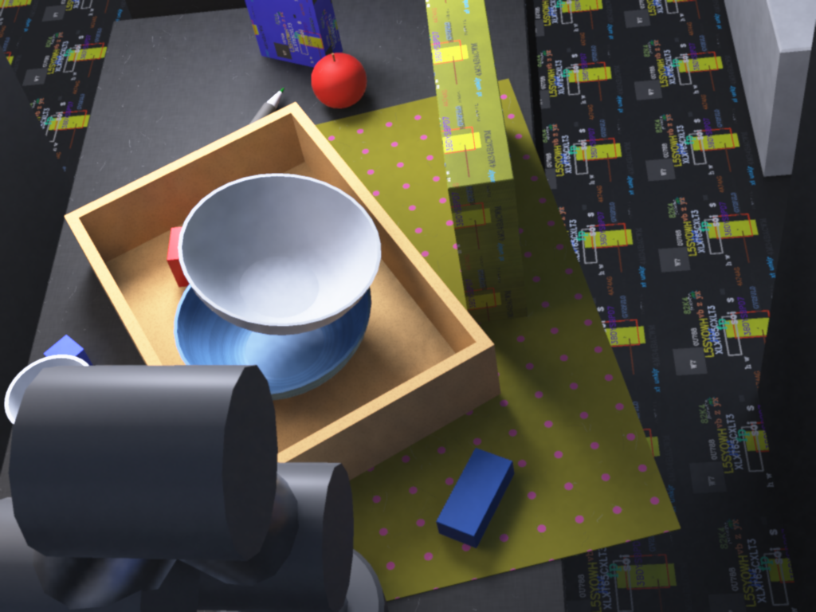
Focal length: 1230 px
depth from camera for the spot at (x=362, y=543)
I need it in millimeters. I'd say 1031 mm.
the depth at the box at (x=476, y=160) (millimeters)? It's roughly 1024 mm from the lens.
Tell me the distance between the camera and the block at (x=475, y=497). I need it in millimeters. About 1018 mm.
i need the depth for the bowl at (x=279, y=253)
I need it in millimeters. Somewhere near 1162 mm.
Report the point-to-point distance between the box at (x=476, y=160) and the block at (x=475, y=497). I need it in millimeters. About 280 mm.
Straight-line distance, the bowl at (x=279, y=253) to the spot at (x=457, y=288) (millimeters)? Close to 174 mm.
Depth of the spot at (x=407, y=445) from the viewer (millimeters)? 1081 mm.
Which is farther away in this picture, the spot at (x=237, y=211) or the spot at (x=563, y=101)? Probably the spot at (x=563, y=101).
